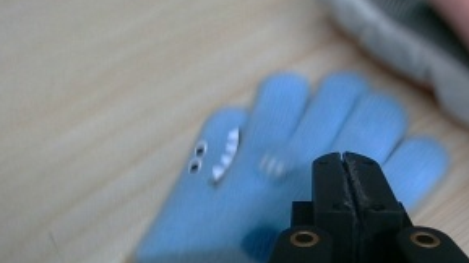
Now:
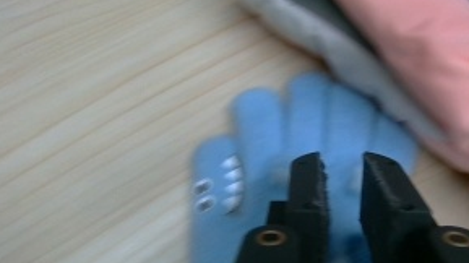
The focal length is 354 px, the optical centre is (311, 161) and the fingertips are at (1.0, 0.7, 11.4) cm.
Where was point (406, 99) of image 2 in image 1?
out of view
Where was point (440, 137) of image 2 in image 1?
out of view
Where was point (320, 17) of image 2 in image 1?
[432, 44]
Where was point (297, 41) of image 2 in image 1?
[401, 69]
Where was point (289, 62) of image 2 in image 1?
[384, 88]
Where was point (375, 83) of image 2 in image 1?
out of view
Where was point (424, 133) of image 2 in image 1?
out of view
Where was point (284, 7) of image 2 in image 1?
[389, 31]
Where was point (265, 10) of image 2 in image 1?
[365, 33]
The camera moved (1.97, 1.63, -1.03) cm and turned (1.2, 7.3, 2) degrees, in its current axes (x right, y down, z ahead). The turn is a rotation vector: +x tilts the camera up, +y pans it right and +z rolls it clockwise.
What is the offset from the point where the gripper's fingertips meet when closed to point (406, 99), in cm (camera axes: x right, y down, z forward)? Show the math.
Match in image 1: out of view, so can't triangulate
Estimated depth ≈ 12.4 cm
Right of the camera = (x - centre x) × depth / focal length = (406 - 311) × 12.4 / 354 = 3.3 cm
Down from the camera = (y - centre y) × depth / focal length = (99 - 161) × 12.4 / 354 = -2.2 cm
From the fingertips = (right, down, depth) - fingertips = (3.3, -2.2, 12.4) - (1.0, 0.7, 11.4) = (2.3, -2.9, 1.0) cm
Between the fingers? no
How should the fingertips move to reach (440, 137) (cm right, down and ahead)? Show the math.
Match in image 1: out of view, so can't triangulate
Estimated depth ≈ 12.0 cm
Right of the camera = (x - centre x) × depth / focal length = (440 - 311) × 12.0 / 354 = 4.4 cm
Down from the camera = (y - centre y) × depth / focal length = (137 - 161) × 12.0 / 354 = -0.8 cm
From the fingertips = (right, down, depth) - fingertips = (4.4, -0.8, 12.0) - (1.0, 0.7, 11.4) = (3.4, -1.5, 0.6) cm
Between the fingers? maybe
